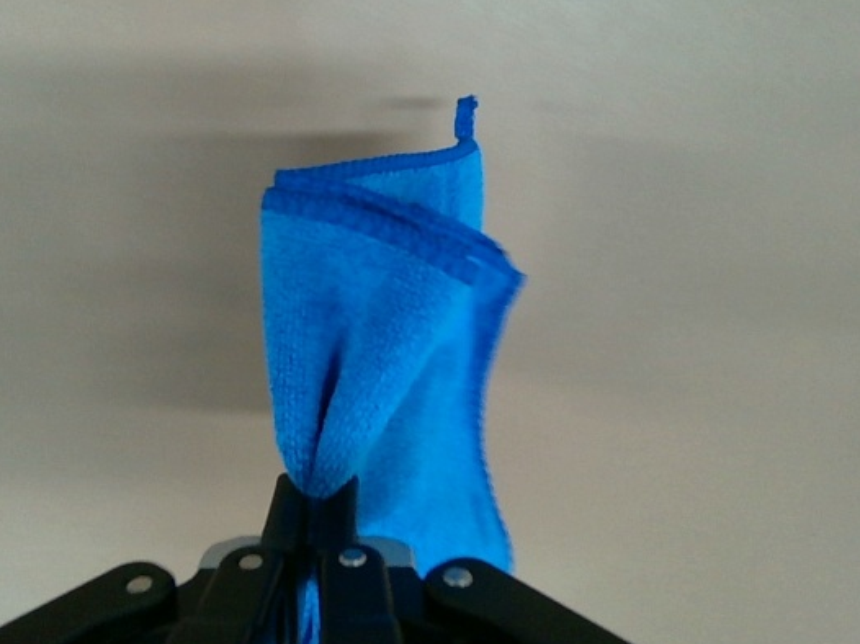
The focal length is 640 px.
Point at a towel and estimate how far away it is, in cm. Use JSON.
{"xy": [389, 290], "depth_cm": 13.8}
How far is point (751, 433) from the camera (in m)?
0.392
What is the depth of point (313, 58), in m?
0.323
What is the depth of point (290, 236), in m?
0.138
